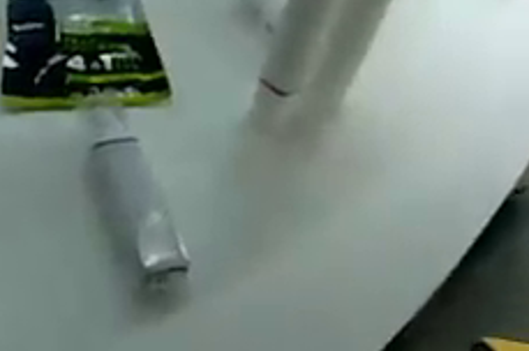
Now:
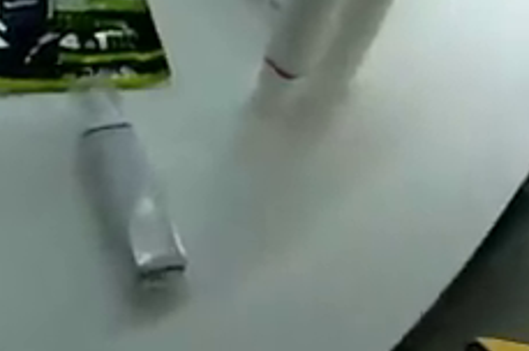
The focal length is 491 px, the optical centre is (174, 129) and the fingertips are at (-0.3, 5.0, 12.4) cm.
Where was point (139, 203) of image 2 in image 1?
[147, 215]
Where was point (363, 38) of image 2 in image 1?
[353, 58]
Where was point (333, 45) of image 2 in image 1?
[324, 65]
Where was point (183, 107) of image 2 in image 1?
[184, 124]
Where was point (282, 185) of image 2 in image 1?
[278, 198]
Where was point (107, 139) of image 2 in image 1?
[114, 153]
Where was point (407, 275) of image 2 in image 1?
[395, 283]
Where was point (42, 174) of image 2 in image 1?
[52, 187]
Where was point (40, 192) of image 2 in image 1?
[49, 204]
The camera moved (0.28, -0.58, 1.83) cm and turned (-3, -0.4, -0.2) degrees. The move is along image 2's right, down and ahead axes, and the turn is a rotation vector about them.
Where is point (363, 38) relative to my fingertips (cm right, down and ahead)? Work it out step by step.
Same point in image 1: (353, 58)
Lens distortion: too large to triangulate
Depth by eye ≈ 31.3 cm
Right of the camera ≈ 12.9 cm
Down from the camera ≈ -6.3 cm
From the fingertips = (right, down, depth) − fingertips = (12.9, -6.3, 31.3) − (-0.3, 5.0, 12.4) = (13.2, -11.3, 18.9) cm
Between the fingers? no
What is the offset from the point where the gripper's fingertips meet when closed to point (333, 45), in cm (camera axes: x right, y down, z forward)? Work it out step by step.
Same point in image 1: (324, 65)
Lens distortion: small
Corrected for the turn = (324, 65) rotated by (3, 0.4, 0.2) degrees = (329, 39)
Disparity in y = 39 − 45 = -6 px, too small to triangulate
Depth by eye ≈ 32.2 cm
Right of the camera ≈ 11.0 cm
Down from the camera ≈ -5.8 cm
From the fingertips = (right, down, depth) − fingertips = (11.0, -5.8, 32.2) − (-0.3, 5.0, 12.4) = (11.3, -10.8, 19.8) cm
Between the fingers? no
